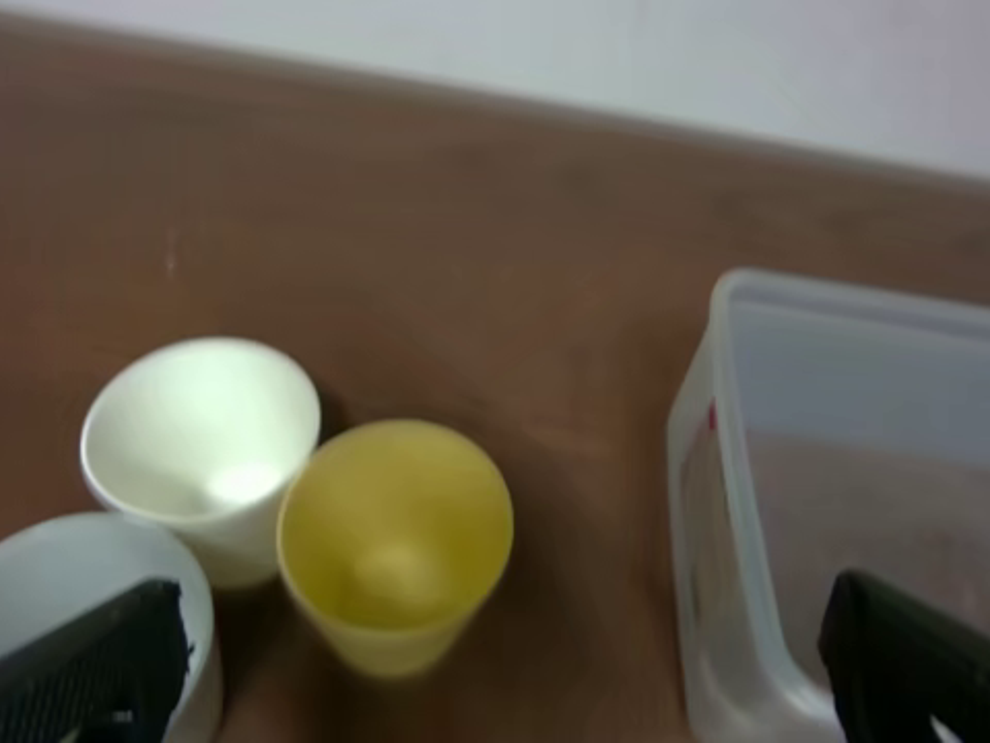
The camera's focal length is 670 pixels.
Input: Looking at this image, is the gripper to the left of the white cup at pixel 205,420?
(1) No
(2) Yes
Output: (1) No
Input: Direction check: does moving the white cup at pixel 205,420 to the yellow cup at pixel 397,514 mean going left or right in the image?
(1) right
(2) left
Output: (1) right
Input: which way does the container at pixel 906,434 need to move to get to the white cup at pixel 205,420? left or right?
(1) left
(2) right
Output: (1) left
